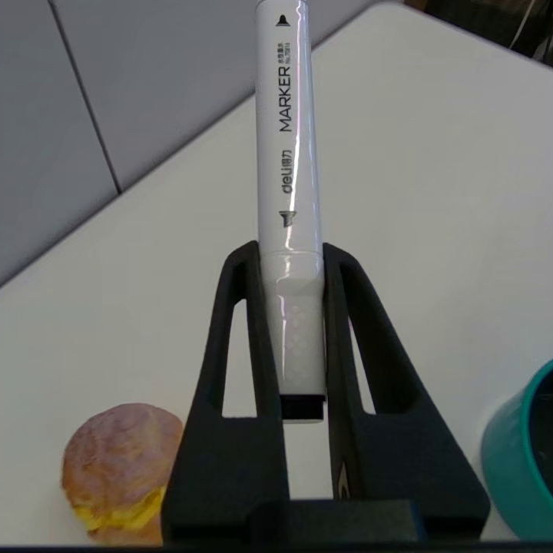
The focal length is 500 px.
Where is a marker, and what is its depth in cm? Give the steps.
Position in the image: (292, 263)
Edges: (258, 212), (319, 208)
Span in pixels = sqrt((319 - 258)**2 + (212 - 208)**2) = 61 px
Actual span ~ 1.5 cm
Depth = focal length * actual span / span in pixels = 500 * 1.5 / 61 = 12.3 cm
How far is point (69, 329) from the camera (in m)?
0.359
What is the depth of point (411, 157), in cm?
43.1
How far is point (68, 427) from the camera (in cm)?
32.2
